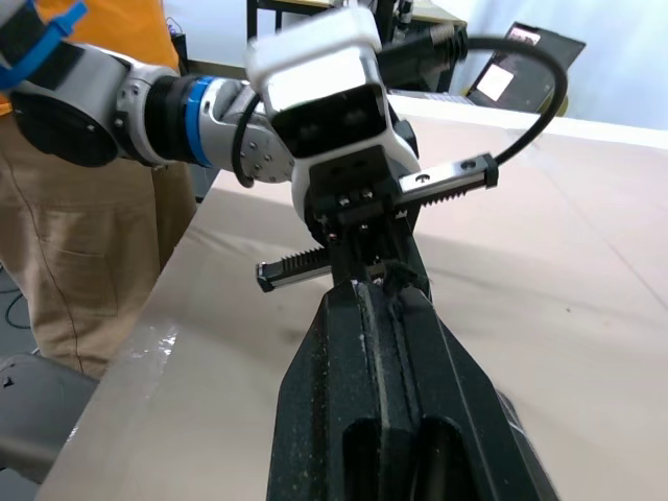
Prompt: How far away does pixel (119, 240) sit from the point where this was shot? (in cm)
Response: 65.8 centimeters

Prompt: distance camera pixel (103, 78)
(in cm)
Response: 26.9 centimeters

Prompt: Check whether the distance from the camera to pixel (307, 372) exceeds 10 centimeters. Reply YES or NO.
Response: NO

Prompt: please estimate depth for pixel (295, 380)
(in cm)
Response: 6.7 centimeters

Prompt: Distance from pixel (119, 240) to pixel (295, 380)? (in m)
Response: 0.676 meters

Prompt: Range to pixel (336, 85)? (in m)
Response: 0.133 meters

